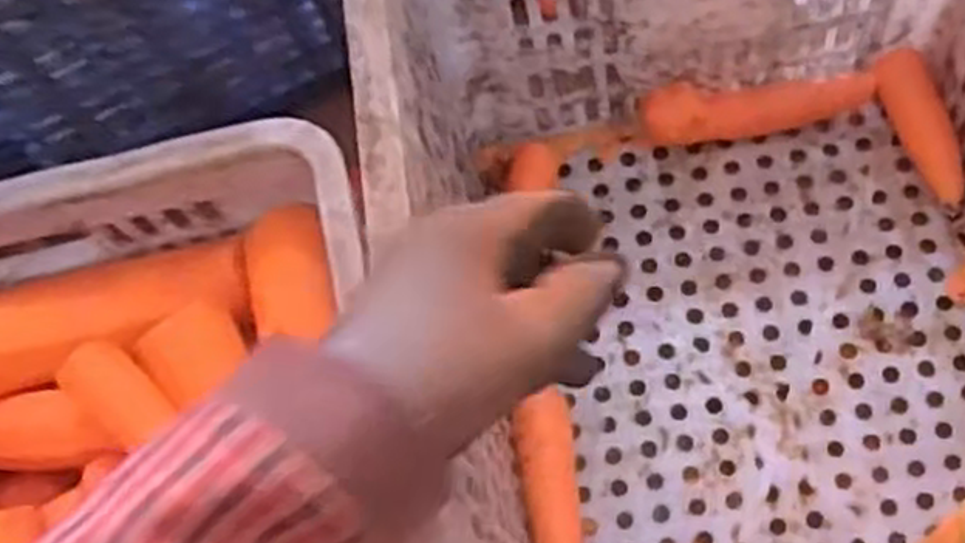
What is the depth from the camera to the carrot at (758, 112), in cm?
74.3
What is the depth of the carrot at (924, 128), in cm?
73.5
